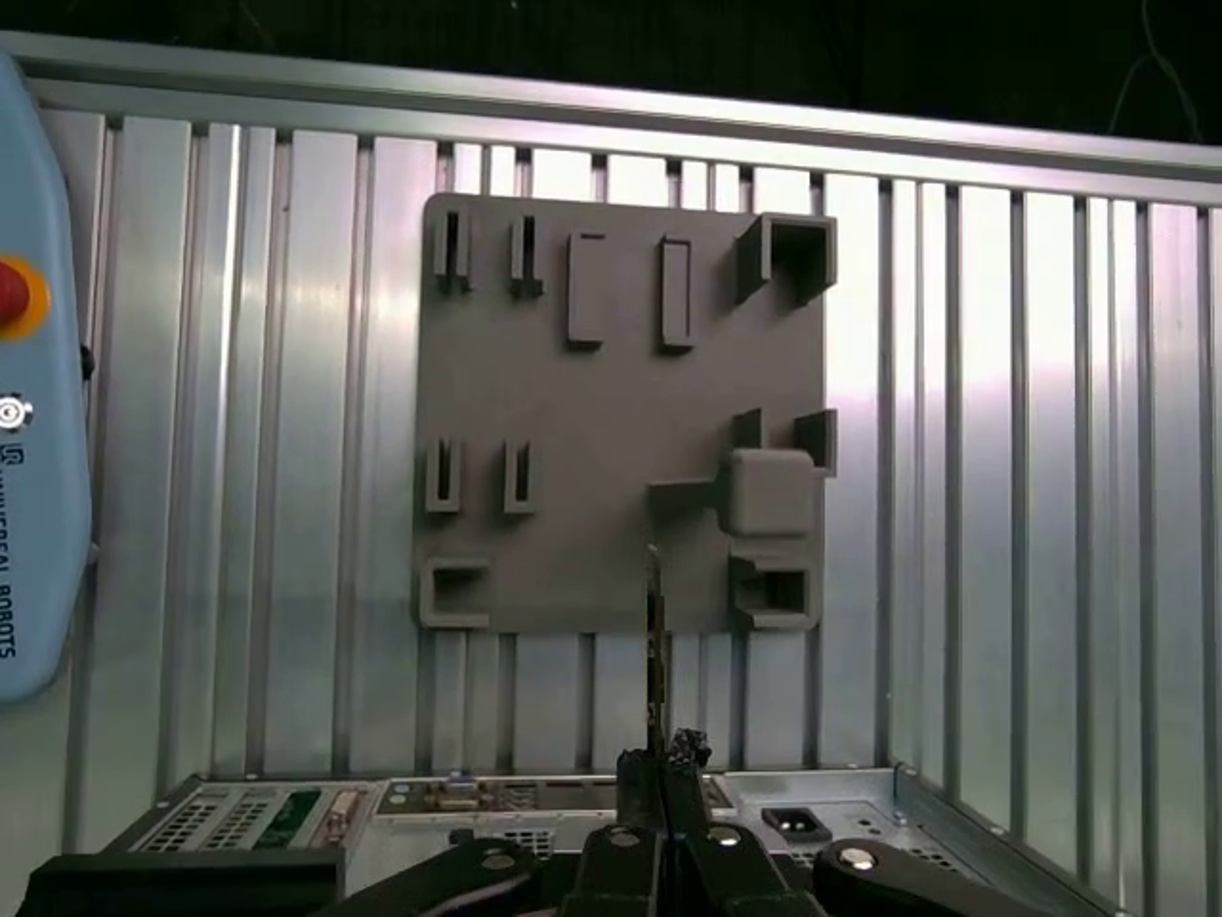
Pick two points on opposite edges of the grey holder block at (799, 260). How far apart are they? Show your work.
Actual size ≈ 4.9 cm
Opposite edges: (736, 260), (835, 260)
Size in the image = 835 − 736 = 99 px
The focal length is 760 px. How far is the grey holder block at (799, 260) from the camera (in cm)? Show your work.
Distance = focal length × actual size ÷ size in the image = 760 × 4.9 ÷ 99 = 37.6 cm
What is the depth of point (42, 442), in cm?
31.7
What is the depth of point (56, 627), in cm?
31.8
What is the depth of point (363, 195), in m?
0.376
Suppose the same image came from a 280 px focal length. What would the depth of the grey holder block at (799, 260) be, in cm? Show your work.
Distance = focal length × actual size ÷ size in the image = 280 × 4.9 ÷ 99 = 13.9 cm
